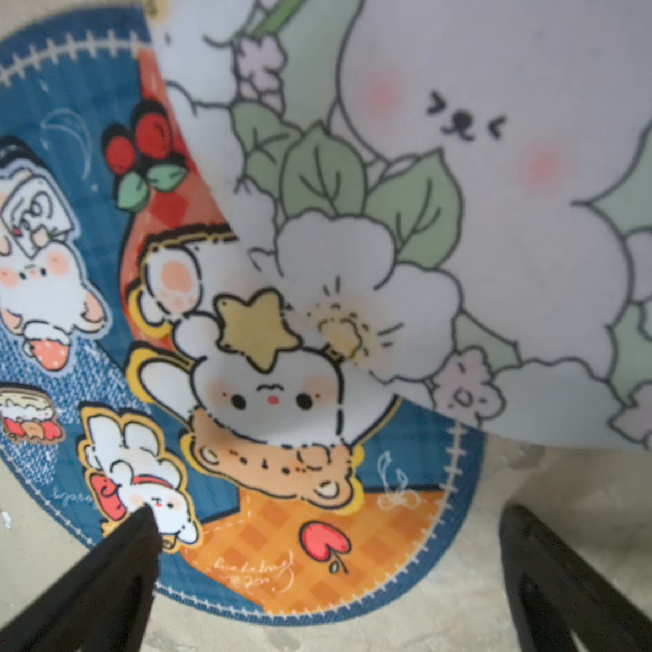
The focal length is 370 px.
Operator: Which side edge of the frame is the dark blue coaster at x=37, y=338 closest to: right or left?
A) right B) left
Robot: B
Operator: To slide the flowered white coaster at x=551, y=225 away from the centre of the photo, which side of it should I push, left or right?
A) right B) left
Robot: B
